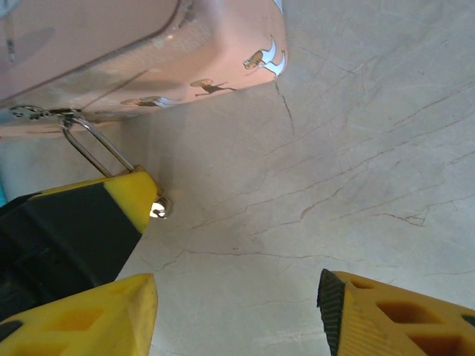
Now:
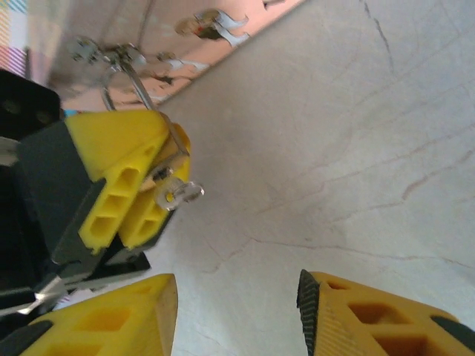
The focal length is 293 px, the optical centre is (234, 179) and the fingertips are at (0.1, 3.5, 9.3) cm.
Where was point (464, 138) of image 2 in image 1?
[335, 181]
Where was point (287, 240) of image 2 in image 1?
[217, 250]
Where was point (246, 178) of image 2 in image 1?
[180, 200]
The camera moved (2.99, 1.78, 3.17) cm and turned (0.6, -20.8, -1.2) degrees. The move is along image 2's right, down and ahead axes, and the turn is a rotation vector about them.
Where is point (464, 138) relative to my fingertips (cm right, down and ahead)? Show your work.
Same point in image 1: (335, 181)
Lens distortion: small
Without the rotation = (335, 181) rotated by (-0.6, 20.8, 1.2) degrees = (478, 189)
Parallax in y = 189 - 138 = 51 px
Pixels from centre = 189 - 179 = 10 px
Depth = (focal length * move down - pixels from centre * move ahead) / parallax = (293 * 1.78 - 10 * 3.17) / 51 = (521.54 - 31.7) / 51 = 489.84 / 51 = 9.6 cm
Right of the camera: about 7.7 cm
Down from the camera: about -1.4 cm
From the fingertips = (right, down, depth) - fingertips = (7.7, -1.4, 9.6) - (0.1, 3.5, 9.3) = (7.6, -4.9, 0.3) cm
Between the fingers? no
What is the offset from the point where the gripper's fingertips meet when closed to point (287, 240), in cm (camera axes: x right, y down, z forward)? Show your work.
Same point in image 1: (217, 250)
Lens distortion: small
Without the rotation = (217, 250) rotated by (-0.6, 20.8, 1.2) degrees = (325, 257)
Parallax in x = 325 - 287 = 38 px
Pixels from centre = 325 - 234 = 91 px
Depth = (focal length * move right - pixels from centre * move ahead) / parallax = (293 * 2.99 - 91 * 3.17) / 38 = (876.07 - 288.47) / 38 = 587.6 / 38 = 15.5 cm
Right of the camera = (x - centre x) * depth / focal length = (287 - 234) * 15.5 / 293 = 2.8 cm
Down from the camera = (y - centre y) * depth / focal length = (240 - 179) * 15.5 / 293 = 3.2 cm
From the fingertips = (right, down, depth) - fingertips = (2.8, 3.2, 15.5) - (0.1, 3.5, 9.3) = (2.7, -0.3, 6.2) cm
Between the fingers? no
